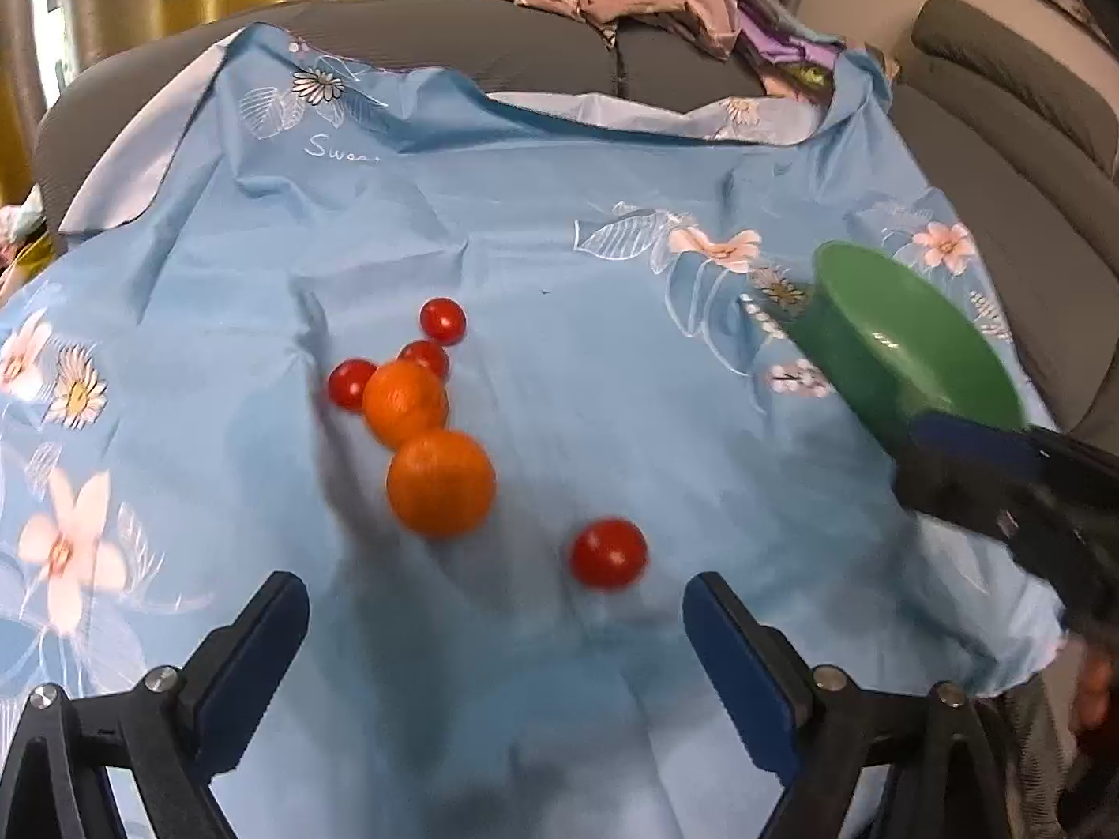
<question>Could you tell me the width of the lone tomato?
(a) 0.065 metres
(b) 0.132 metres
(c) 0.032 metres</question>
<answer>(c) 0.032 metres</answer>
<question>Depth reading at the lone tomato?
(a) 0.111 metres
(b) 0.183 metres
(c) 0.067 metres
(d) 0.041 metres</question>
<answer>(b) 0.183 metres</answer>
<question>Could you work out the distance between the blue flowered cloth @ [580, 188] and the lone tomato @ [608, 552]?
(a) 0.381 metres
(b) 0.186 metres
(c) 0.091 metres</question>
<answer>(a) 0.381 metres</answer>
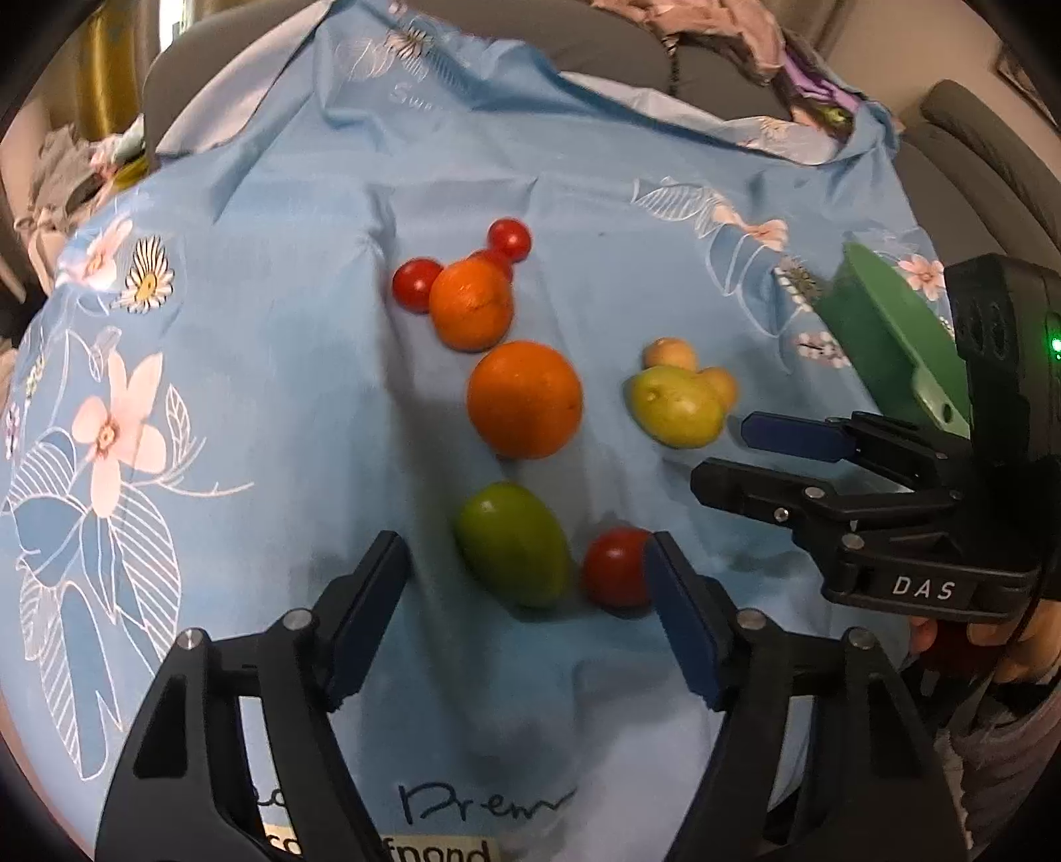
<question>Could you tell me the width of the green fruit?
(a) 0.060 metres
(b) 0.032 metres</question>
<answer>(b) 0.032 metres</answer>
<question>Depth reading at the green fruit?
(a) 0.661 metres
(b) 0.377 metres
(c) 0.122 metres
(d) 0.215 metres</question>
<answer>(c) 0.122 metres</answer>
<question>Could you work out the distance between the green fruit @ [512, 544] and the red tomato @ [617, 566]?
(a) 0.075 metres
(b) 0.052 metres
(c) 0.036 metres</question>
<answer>(c) 0.036 metres</answer>
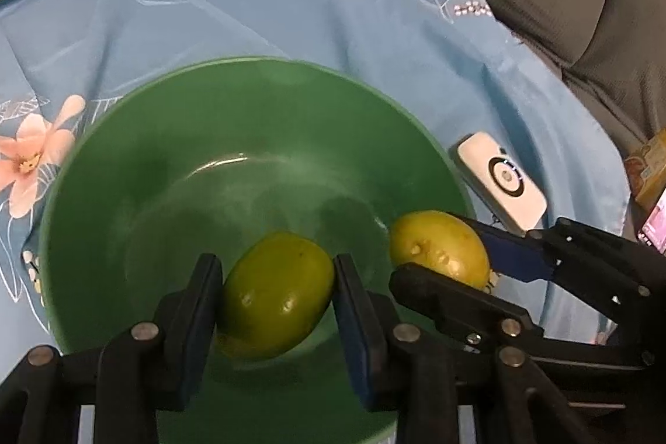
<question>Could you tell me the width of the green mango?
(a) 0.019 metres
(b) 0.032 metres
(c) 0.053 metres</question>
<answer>(b) 0.032 metres</answer>
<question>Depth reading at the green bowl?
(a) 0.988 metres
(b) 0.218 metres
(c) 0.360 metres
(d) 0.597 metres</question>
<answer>(b) 0.218 metres</answer>
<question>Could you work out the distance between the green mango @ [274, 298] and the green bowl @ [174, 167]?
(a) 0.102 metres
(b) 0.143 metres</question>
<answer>(b) 0.143 metres</answer>
